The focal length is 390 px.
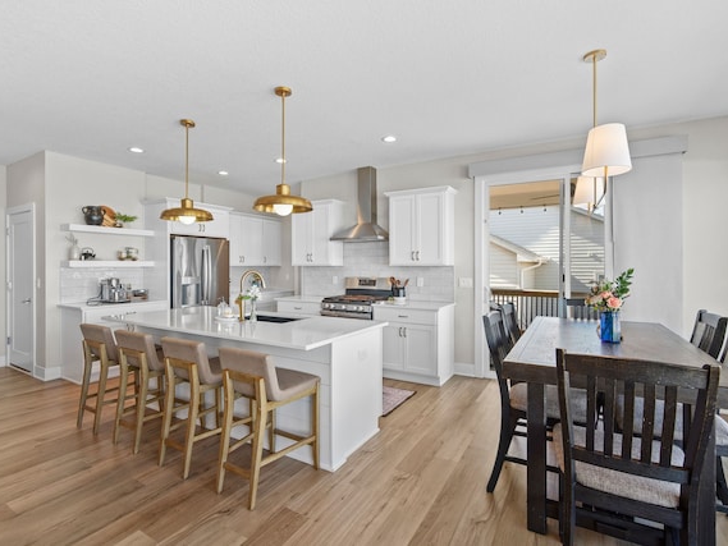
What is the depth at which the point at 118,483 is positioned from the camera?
236 centimetres

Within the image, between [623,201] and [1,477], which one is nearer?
[1,477]

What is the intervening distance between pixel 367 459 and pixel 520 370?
4.46 ft

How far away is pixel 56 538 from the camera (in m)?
1.90

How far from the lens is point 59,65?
2.58m

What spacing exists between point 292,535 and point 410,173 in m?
4.14

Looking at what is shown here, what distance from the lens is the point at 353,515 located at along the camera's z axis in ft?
6.70

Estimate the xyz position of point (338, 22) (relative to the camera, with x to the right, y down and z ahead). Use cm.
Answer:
(-14, -138, 212)

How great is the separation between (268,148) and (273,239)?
2.78 meters

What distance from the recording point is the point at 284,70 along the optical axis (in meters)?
2.64

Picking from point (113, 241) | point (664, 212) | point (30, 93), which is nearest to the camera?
point (30, 93)

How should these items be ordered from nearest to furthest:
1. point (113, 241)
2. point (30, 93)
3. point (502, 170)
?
point (30, 93) < point (502, 170) < point (113, 241)

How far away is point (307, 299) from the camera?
17.4 feet

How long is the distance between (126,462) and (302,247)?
3529 mm

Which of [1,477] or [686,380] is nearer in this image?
[686,380]

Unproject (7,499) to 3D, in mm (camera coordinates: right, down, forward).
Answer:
(-2022, 1284, 2232)

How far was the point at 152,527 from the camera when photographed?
1.96m

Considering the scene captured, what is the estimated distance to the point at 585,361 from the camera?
1415mm

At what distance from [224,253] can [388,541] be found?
4.78 metres

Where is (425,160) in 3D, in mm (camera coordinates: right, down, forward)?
(778, -1420, 4843)

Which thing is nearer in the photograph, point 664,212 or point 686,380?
point 686,380

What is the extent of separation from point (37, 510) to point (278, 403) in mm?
1387

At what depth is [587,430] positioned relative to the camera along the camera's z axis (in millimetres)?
1493
